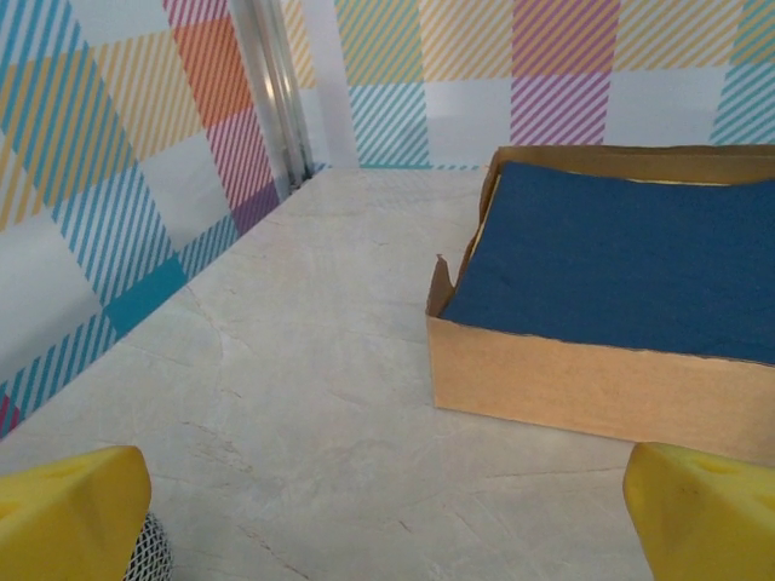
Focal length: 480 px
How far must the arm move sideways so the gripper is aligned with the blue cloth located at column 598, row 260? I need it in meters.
0.120 meters right
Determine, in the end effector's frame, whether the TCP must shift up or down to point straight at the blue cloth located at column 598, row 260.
down
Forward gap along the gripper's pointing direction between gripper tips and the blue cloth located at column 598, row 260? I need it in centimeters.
17.5 centimeters
